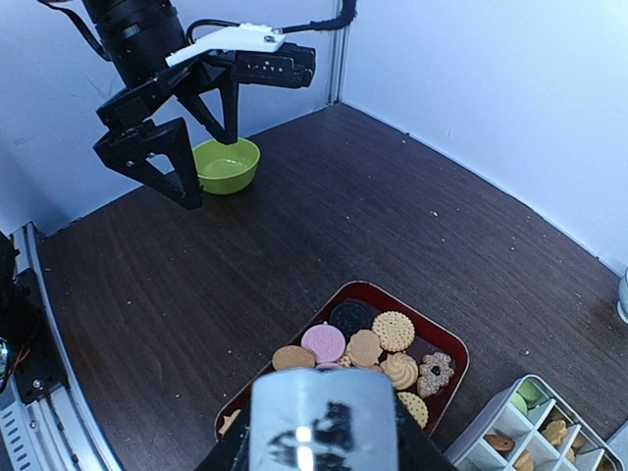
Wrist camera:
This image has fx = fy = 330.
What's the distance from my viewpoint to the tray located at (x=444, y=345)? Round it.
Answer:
13 in
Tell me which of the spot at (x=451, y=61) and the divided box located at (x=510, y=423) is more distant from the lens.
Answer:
the spot at (x=451, y=61)
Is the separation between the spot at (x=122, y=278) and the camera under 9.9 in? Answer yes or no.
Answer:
no
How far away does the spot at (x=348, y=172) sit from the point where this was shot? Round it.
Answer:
22 in
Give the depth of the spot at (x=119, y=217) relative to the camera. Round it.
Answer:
18 in
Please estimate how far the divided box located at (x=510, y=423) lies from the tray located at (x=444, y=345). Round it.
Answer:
5 in
